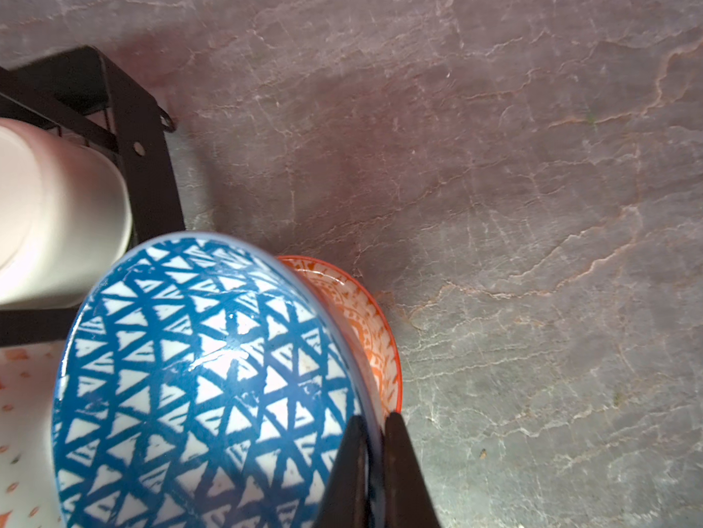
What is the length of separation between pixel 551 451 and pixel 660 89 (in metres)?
0.25

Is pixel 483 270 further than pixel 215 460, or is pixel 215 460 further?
pixel 483 270

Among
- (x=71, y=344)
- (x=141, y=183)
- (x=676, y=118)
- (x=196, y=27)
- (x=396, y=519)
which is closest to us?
(x=396, y=519)

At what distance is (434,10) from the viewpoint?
252mm

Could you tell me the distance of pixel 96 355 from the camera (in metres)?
0.13

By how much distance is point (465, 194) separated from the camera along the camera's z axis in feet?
0.78

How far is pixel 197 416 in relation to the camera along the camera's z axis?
0.14m

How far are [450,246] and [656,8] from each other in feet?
0.75

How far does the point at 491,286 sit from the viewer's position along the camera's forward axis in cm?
23.2

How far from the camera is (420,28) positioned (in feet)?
0.83

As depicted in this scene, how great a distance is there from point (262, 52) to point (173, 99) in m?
0.08

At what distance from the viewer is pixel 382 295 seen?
24.0cm

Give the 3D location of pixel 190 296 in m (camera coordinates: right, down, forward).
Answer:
(-0.059, 0.011, 0.131)

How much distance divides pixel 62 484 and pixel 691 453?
1.056 feet

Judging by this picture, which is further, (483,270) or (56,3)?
(56,3)

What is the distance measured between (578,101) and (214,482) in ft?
0.99

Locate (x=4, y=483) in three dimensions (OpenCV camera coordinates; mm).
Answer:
(-142, 84, 155)

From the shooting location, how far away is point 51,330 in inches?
5.39

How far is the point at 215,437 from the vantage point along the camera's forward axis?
0.14m

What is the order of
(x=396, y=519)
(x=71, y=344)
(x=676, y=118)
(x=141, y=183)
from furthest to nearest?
(x=676, y=118)
(x=141, y=183)
(x=71, y=344)
(x=396, y=519)

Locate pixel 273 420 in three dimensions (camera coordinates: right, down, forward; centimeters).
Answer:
(-3.0, 5.7, 14.2)

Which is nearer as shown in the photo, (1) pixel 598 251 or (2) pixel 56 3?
(1) pixel 598 251

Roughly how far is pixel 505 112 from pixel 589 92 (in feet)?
0.20
